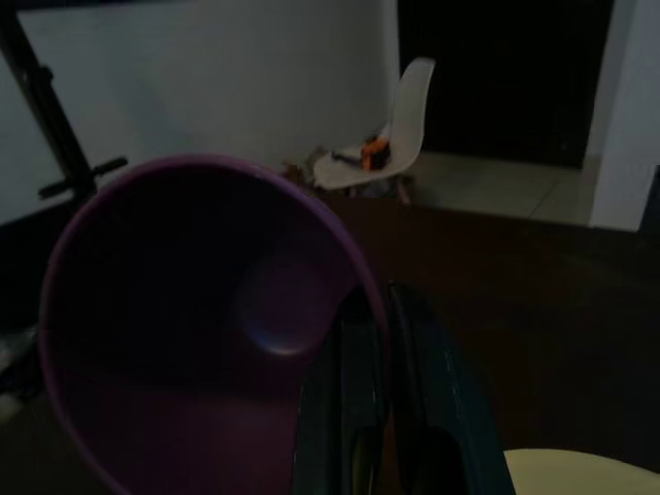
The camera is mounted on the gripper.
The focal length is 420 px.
(1) The point at column 94, row 374 is how far from the camera, in meters? Just the number.
Solution: 0.099
(2) I wonder if the point at column 377, row 319 is further away from the camera than the point at column 185, row 441. Yes or no?
Solution: no
(3) Let me know the depth of the point at column 43, row 119. Use meters. Just the number.
Solution: 1.044
(4) More than 0.19 meters between the camera and the point at column 407, row 290? Yes or no?
Solution: no
(5) Estimate depth: the point at column 147, row 403. Use meters. Just the number.
Solution: 0.109
(6) How long would a straight line from the point at column 244, row 446 to the point at column 377, row 319 be, in meters? Just the number.
Solution: 0.065
